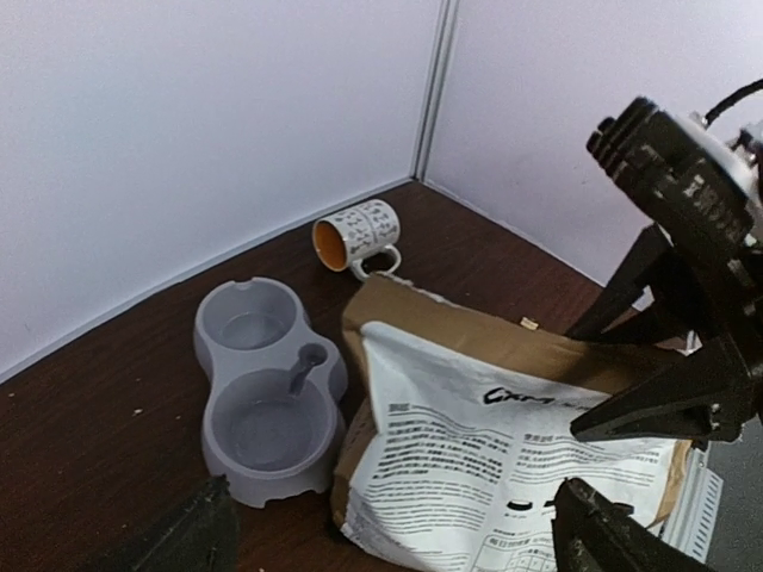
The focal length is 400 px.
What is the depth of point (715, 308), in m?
0.114
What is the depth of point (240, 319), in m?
0.525
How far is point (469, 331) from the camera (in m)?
0.201
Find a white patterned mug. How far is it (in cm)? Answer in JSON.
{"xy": [361, 231], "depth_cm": 59.8}
